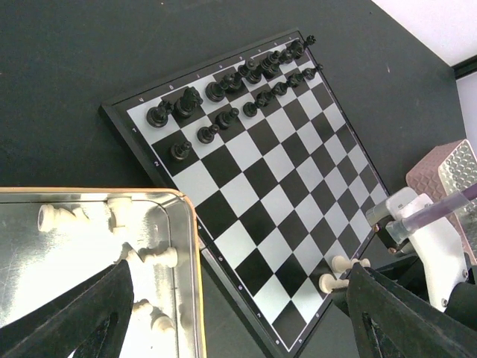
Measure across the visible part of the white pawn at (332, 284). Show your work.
Actual span ≈ 2.2 cm
Opposite edges: (319, 281), (341, 287)
Apparent span = √((341 - 319)² + (287 - 281)²) = 23 px
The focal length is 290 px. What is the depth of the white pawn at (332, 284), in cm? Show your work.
Depth = focal length · actual span / apparent span = 290 · 2.2 / 23 = 27.7 cm
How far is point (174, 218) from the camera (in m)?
0.233
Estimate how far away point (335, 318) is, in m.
0.328
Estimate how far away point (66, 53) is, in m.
0.232
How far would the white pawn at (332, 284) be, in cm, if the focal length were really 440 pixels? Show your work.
Depth = focal length · actual span / apparent span = 440 · 2.2 / 23 = 42.1 cm
